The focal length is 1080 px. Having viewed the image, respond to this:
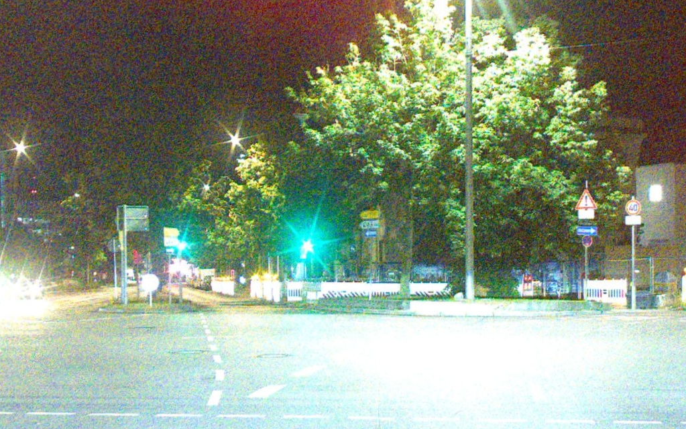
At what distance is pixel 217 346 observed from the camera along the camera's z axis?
22427 millimetres

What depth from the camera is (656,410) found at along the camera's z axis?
1183 centimetres

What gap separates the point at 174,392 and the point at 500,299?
26383 mm

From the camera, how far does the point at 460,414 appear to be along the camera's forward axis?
11.5 meters

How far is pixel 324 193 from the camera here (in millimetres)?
59964

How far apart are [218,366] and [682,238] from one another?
62.2m

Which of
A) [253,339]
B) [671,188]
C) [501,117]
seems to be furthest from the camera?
[671,188]

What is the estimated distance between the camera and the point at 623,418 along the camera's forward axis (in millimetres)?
11246

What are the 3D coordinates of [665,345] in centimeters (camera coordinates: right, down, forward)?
(628, 242, 2073)

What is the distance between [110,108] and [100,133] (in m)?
1.79

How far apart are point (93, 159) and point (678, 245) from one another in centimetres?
3950

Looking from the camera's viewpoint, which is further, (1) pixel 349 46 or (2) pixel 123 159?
(2) pixel 123 159

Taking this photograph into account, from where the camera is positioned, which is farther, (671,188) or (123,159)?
(671,188)

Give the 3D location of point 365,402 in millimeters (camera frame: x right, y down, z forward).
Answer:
(270, 2135, 12837)

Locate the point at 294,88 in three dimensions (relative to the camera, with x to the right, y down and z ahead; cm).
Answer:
(-201, -491, 4495)

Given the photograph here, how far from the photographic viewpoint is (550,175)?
45672mm

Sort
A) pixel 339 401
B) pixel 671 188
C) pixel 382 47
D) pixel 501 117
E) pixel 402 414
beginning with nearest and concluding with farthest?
pixel 402 414
pixel 339 401
pixel 501 117
pixel 382 47
pixel 671 188

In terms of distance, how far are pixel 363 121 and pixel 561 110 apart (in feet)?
27.2

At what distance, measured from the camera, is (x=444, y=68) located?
144 feet

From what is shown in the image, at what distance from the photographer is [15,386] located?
1487 cm

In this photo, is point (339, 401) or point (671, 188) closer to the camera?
point (339, 401)

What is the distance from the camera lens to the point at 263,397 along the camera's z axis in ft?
43.2

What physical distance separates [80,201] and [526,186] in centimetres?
2933
